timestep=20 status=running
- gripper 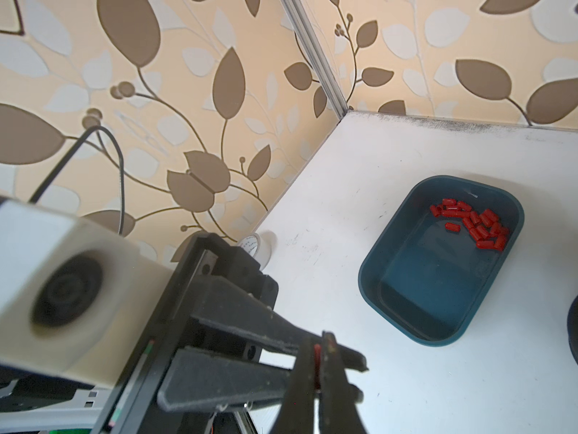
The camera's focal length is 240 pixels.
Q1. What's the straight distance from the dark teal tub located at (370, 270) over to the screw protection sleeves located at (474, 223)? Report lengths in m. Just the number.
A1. 0.187

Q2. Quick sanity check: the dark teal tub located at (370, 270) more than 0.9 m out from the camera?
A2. No.

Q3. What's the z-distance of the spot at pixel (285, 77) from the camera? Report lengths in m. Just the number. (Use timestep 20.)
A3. 0.701

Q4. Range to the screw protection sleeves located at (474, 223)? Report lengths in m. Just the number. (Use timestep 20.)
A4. 0.373

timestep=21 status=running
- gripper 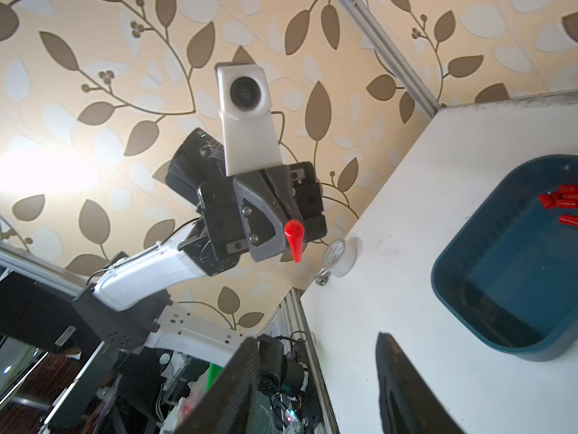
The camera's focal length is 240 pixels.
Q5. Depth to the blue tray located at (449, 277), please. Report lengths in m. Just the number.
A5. 0.365

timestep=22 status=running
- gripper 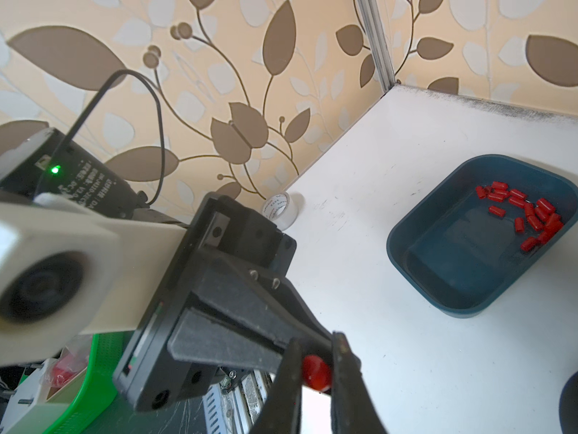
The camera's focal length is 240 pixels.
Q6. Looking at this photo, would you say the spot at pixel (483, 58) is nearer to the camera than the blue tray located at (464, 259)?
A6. No.

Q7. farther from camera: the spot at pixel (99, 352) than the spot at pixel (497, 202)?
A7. Yes.

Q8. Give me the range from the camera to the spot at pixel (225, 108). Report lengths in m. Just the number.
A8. 0.642

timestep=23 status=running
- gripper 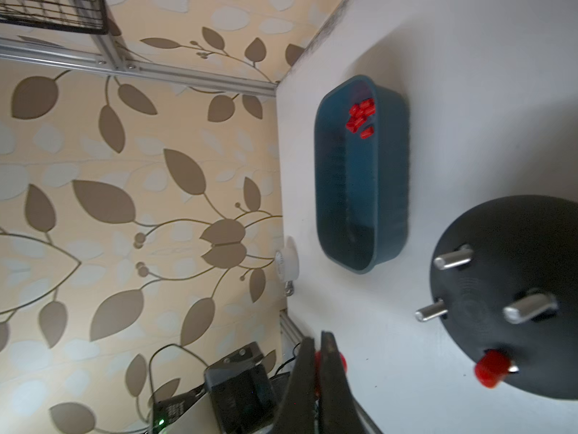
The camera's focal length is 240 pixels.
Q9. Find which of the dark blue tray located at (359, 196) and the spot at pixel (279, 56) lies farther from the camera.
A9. spot at pixel (279, 56)

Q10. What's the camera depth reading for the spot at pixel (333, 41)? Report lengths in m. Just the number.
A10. 0.457

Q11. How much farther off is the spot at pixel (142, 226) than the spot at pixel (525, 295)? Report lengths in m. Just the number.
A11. 0.641

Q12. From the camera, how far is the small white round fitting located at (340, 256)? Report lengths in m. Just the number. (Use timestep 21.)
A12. 0.633

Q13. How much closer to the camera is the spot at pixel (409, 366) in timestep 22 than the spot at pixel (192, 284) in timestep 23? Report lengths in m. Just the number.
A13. 0.470

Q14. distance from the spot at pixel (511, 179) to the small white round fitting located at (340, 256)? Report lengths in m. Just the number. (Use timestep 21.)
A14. 0.389

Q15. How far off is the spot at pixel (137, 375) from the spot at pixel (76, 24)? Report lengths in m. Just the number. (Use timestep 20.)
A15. 0.602

